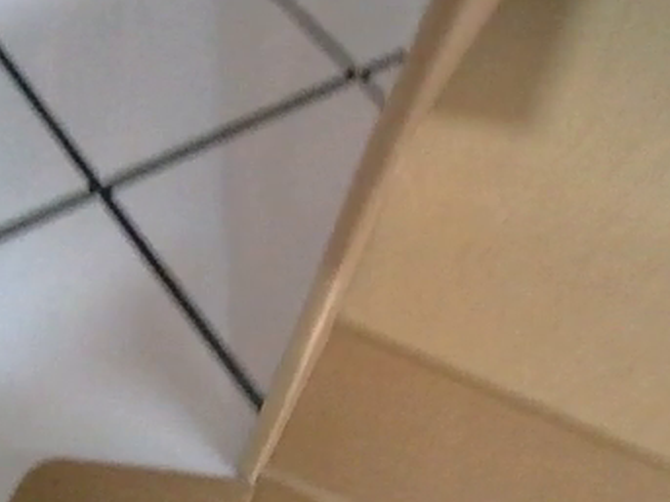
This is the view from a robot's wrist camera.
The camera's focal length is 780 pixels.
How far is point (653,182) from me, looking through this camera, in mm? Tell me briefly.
Its depth is about 146 millimeters.
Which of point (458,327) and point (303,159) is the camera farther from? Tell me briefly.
Point (303,159) is more distant.
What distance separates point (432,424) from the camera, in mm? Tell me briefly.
The camera is 201 millimeters from point (432,424).
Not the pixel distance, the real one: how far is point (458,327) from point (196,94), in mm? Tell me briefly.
roughly 113 millimeters
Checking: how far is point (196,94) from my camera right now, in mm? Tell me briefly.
It's roughly 246 millimeters from the lens.
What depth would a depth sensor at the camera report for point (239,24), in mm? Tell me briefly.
269 millimeters from the camera.
